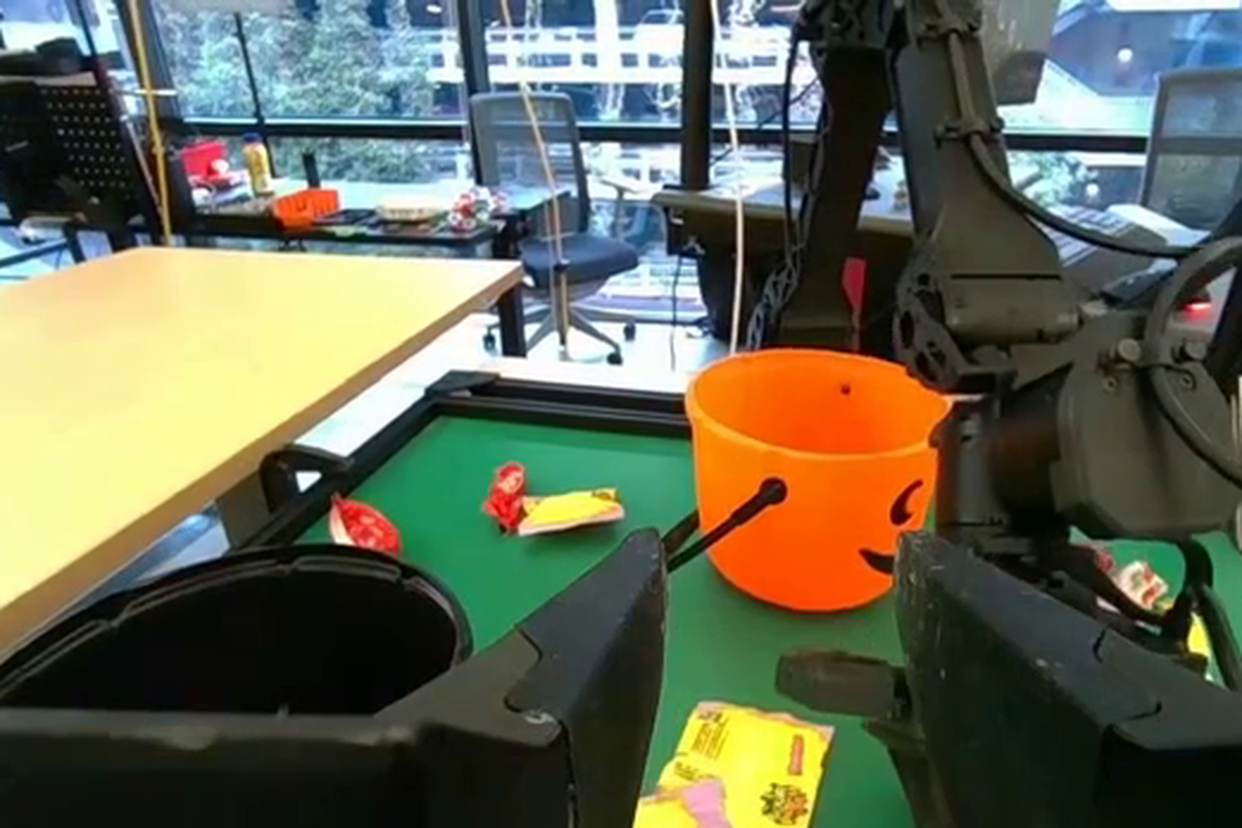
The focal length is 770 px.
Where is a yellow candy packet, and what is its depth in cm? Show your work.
Pixel: (755, 748)
Edges: (680, 751), (817, 791)
Apparent size = sqrt((817 - 680)**2 + (791 - 751)**2) = 143 px
True size ~ 7.3 cm
Depth = focal length * true size / apparent size = 770 * 7.3 / 143 = 39.3 cm
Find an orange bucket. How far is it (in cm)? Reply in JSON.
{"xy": [812, 417], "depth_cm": 60.2}
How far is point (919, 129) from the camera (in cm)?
38.9
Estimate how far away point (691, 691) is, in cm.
45.3
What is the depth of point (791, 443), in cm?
60.6
